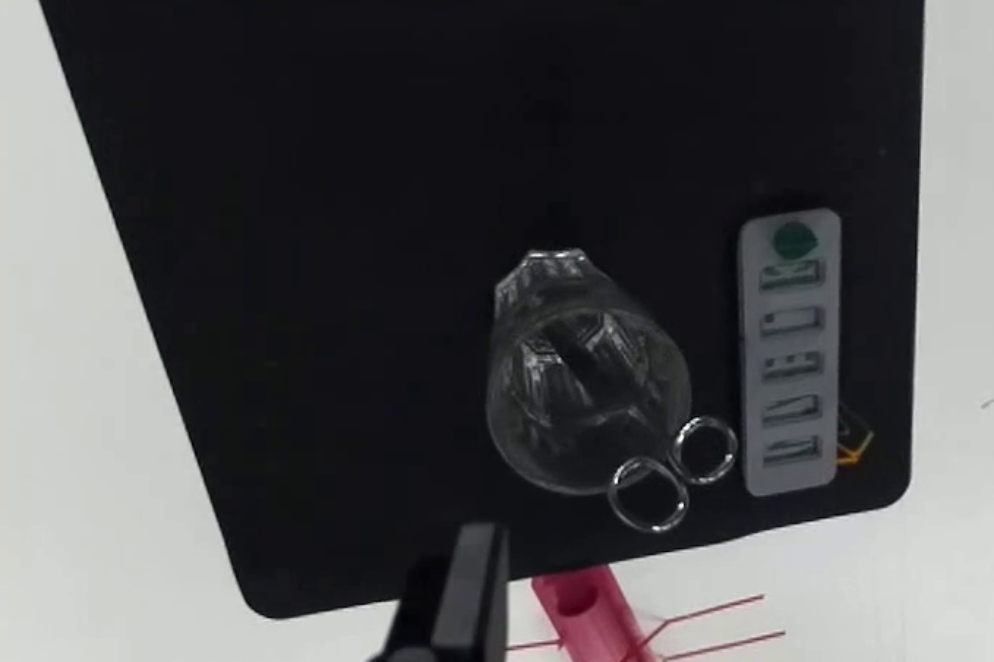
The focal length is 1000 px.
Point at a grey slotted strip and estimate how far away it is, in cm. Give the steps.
Pixel: (789, 350)
Opposite edges: (789, 213), (789, 492)
Apparent size = 492 - 213 = 279 px
Real size: about 14.9 cm
Depth = focal length * real size / apparent size = 1000 * 14.9 / 279 = 53.4 cm
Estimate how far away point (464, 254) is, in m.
0.470
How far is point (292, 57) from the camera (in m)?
0.424
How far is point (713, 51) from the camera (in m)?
0.446
